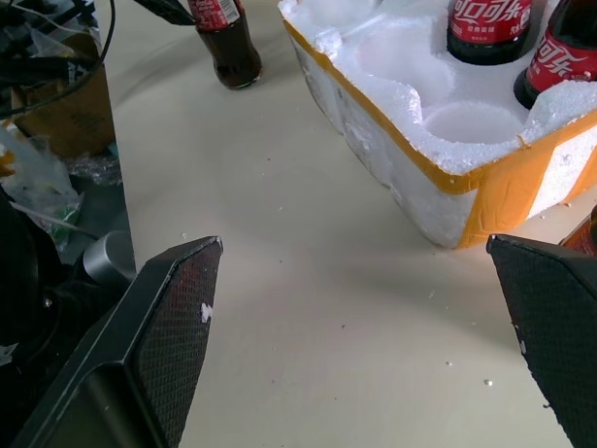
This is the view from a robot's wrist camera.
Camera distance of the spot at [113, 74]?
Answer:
55.7 centimeters
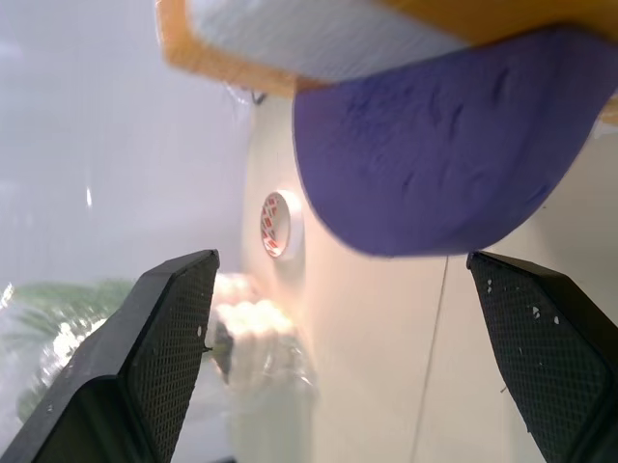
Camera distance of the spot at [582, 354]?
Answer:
6.2 centimeters
